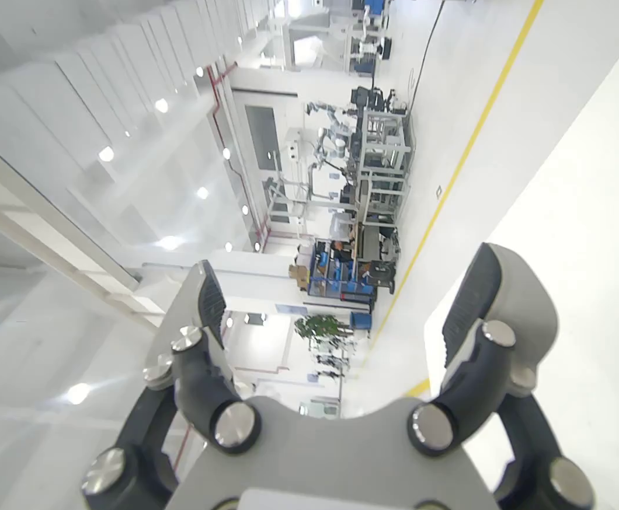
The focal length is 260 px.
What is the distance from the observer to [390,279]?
13.895ft

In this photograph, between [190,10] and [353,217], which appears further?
[353,217]

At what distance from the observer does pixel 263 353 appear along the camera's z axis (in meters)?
6.932

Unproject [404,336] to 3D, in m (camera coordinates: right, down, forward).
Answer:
(1.312, 1.098, 3.453)

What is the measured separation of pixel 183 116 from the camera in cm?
415.0

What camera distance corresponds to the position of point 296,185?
6.212 m

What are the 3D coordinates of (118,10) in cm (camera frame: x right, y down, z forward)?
(-207.6, -270.9, 297.6)

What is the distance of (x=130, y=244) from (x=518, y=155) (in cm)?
458.6

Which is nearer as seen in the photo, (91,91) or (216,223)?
(91,91)

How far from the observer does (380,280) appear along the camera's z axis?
428.7cm

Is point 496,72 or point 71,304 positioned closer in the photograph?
point 496,72

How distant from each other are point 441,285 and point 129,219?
13.440 feet

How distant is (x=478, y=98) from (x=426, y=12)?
2.195 meters

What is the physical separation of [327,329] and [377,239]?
2.169 m

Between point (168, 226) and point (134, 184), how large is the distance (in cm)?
106.7

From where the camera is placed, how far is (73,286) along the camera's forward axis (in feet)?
12.567

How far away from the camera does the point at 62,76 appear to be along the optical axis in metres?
2.352

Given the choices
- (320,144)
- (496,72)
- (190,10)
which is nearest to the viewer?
(496,72)

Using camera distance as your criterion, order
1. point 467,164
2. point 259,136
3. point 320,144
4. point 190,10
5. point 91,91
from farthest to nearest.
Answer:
point 259,136 > point 320,144 > point 190,10 > point 91,91 > point 467,164

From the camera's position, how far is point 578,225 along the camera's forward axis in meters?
0.339

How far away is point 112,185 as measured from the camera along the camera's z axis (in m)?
3.422

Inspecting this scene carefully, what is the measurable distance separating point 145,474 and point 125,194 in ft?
13.751

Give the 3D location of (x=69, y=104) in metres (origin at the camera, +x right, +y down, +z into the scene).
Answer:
(-2.060, -1.321, 2.442)
